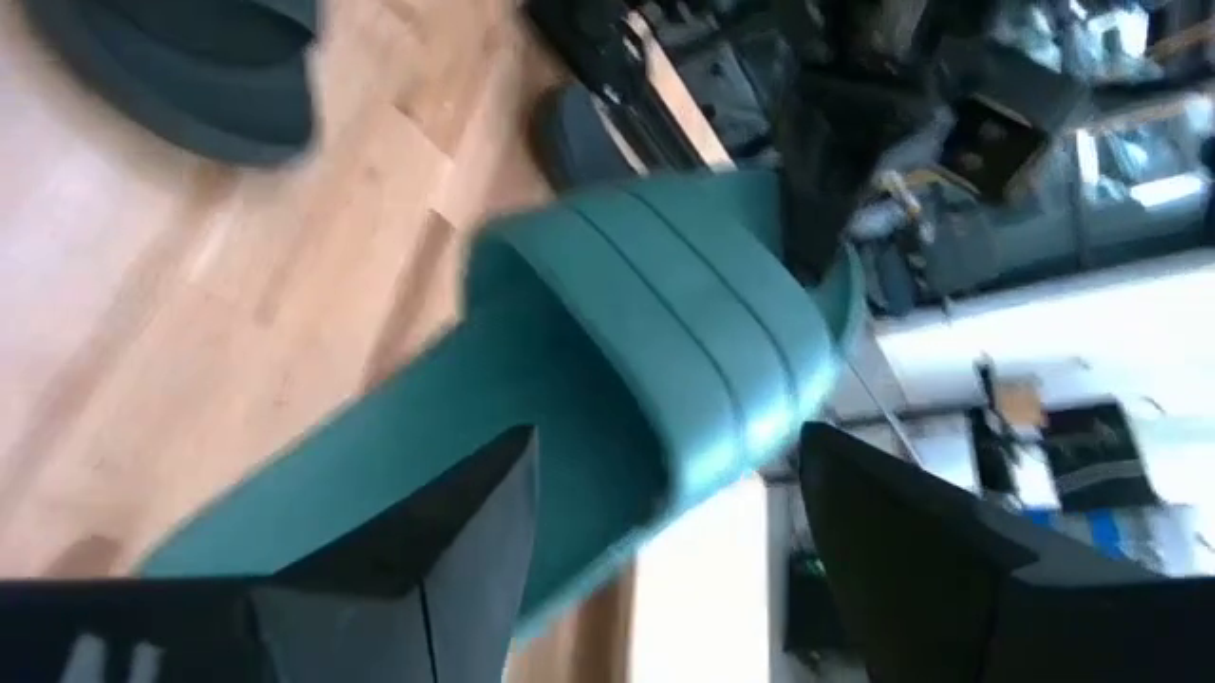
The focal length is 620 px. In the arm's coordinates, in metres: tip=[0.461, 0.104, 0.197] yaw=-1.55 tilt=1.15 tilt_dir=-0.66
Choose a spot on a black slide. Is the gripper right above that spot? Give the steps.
Black slide: pixel (196, 63)
Where the gripper would land: (179, 532)
Gap right in the picture ≈ -0.050 m, ignoring height (the point only appears right of the landing spot because of the viewpoint)
Gap up in the picture ≈ 0.170 m
Picture right, in the arm's axes = (cos(yaw), sin(yaw)) = (cos(-1.55), sin(-1.55)) = (0.021, -1.000)
Picture up, in the arm's axes = (-sin(yaw), cos(yaw)) = (1.000, 0.021)
Move = gap right * picture right + gap up * picture up = -0.050 * (0.021, -1.000) + 0.170 * (1.000, 0.021) = (0.169, 0.054) m
Goal = tip + move = (0.461, 0.104) + (0.169, 0.054) = (0.630, 0.158) m
Distance to move = sqrt(0.169^2 + 0.054^2) = 0.177 m
Lined up (within 0.02 m)? 0.177 >= 0.02, so no
